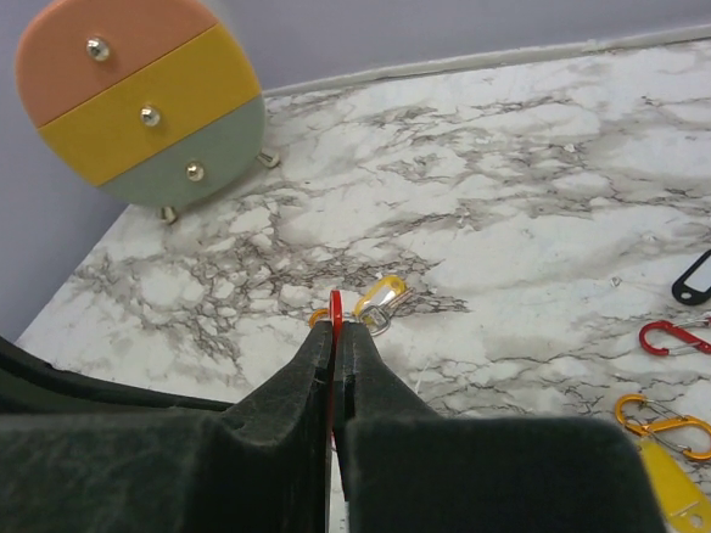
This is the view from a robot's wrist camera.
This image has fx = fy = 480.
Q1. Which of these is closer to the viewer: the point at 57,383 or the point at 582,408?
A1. The point at 57,383

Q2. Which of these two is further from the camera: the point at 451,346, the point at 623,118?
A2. The point at 623,118

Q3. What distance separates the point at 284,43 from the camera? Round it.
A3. 70 centimetres

